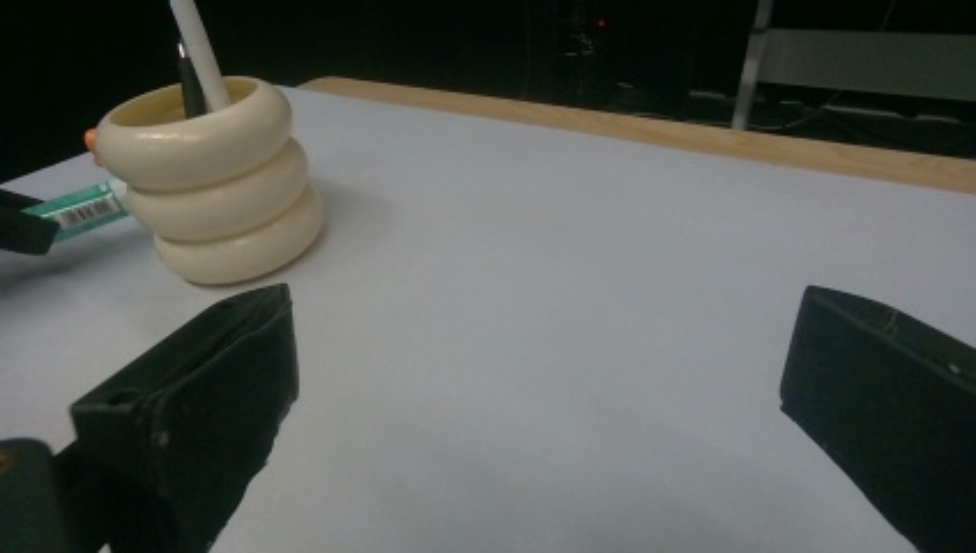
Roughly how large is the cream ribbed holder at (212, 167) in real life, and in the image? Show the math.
Physical span: about 13.0 cm
Edges: (179, 85), (242, 280)
Apparent span = sqrt((242 - 179)^2 + (280 - 85)^2) = 205 px
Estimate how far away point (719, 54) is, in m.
1.665
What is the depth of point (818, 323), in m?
0.078
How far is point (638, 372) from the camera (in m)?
0.225
